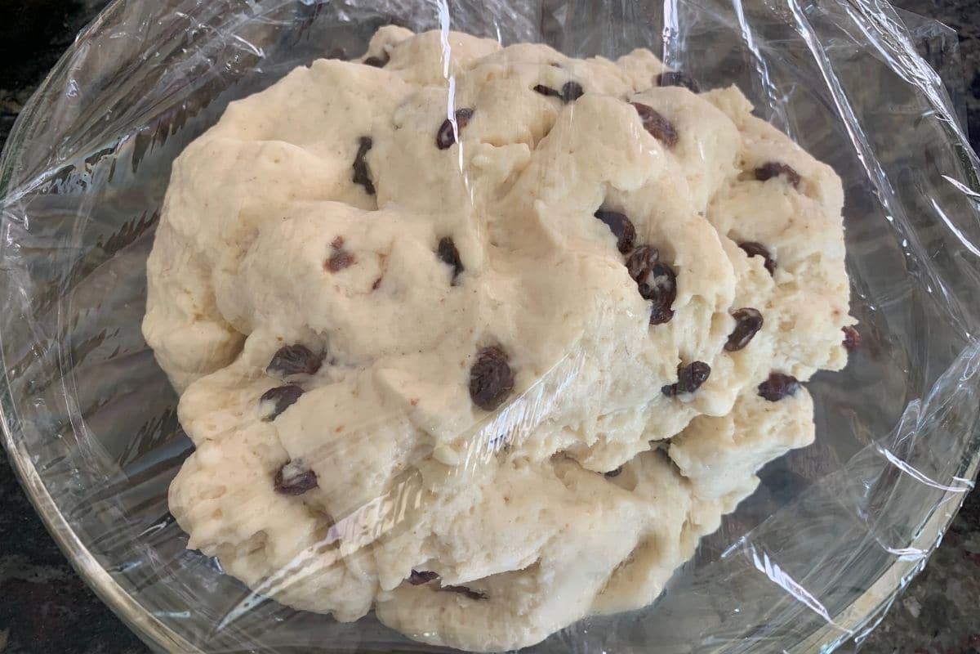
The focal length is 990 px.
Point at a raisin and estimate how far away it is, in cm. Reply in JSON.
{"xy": [490, 378], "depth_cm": 22.9}
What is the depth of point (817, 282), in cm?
26.8
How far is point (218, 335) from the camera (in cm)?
26.5
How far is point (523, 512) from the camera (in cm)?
24.8
